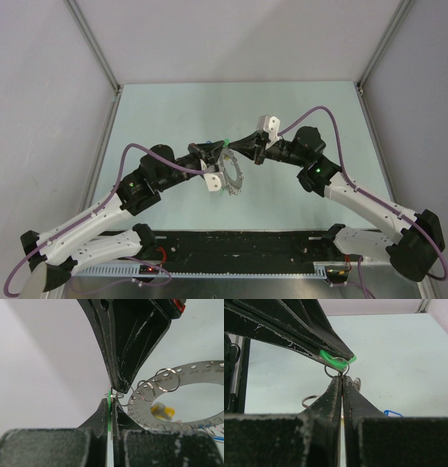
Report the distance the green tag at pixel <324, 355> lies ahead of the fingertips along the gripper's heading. around 1.1 cm
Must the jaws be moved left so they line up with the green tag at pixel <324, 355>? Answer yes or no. yes
